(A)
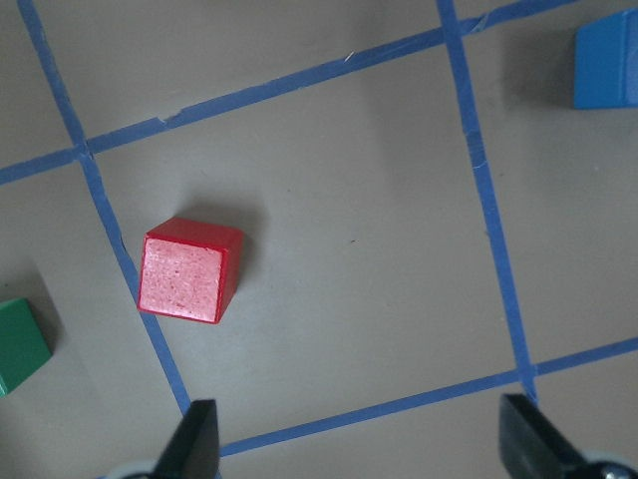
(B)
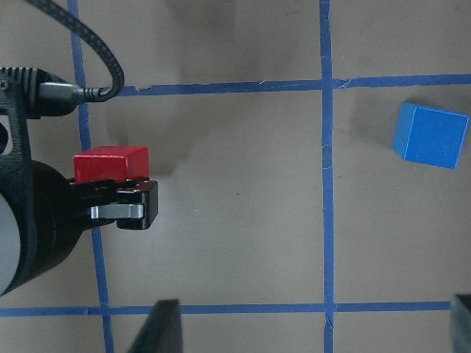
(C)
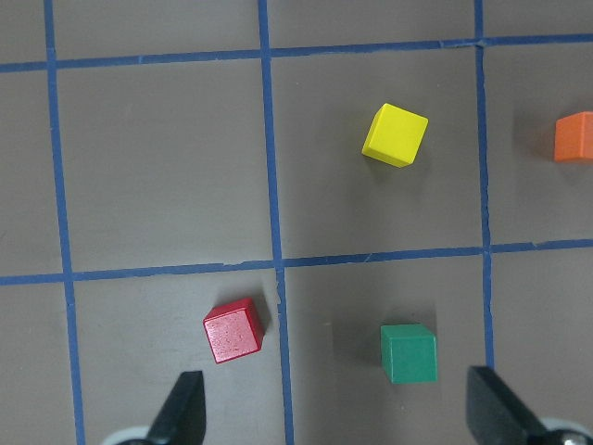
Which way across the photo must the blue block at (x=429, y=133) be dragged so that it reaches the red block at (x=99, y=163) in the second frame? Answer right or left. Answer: left
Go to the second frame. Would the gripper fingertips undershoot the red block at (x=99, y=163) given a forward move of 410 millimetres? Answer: No.
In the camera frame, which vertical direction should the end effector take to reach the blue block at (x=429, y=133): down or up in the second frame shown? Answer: up
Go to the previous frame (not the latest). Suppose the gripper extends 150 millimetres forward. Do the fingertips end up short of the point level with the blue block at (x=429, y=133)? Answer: Yes.
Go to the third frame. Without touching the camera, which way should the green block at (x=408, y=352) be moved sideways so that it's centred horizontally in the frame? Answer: left
